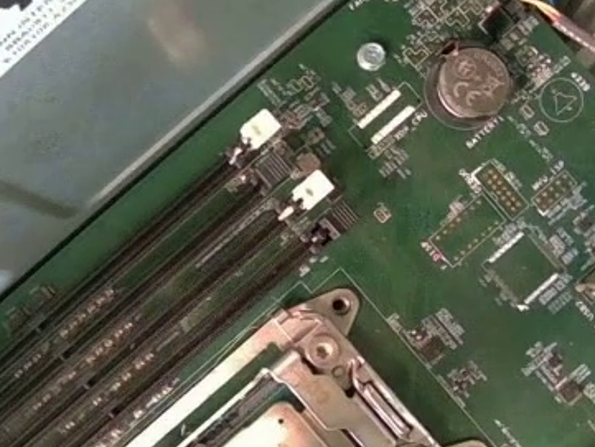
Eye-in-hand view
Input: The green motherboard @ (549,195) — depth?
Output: 19.2 centimetres.
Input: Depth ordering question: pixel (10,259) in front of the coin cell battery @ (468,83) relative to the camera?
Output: Yes.
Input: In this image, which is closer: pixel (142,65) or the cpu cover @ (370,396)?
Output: Pixel (142,65).
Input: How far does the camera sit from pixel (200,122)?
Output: 18.5 centimetres.
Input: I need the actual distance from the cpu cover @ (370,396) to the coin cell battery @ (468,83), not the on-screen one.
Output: 8.9 centimetres.
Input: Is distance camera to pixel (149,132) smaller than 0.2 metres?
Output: Yes.
